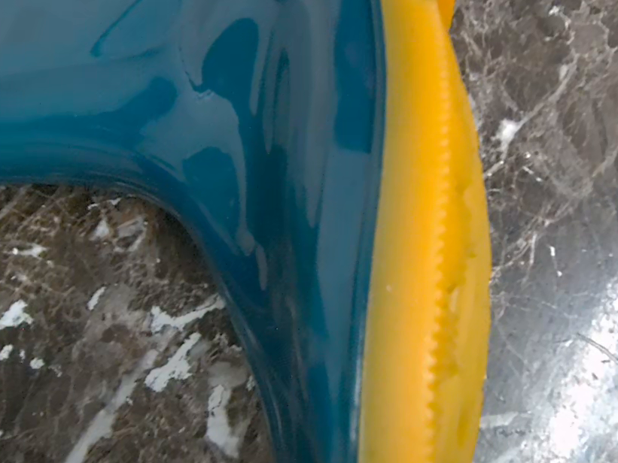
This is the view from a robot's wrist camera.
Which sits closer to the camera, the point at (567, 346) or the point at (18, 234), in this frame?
point at (567, 346)
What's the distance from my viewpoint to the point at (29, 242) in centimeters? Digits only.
17.8
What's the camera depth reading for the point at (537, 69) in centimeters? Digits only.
17.6
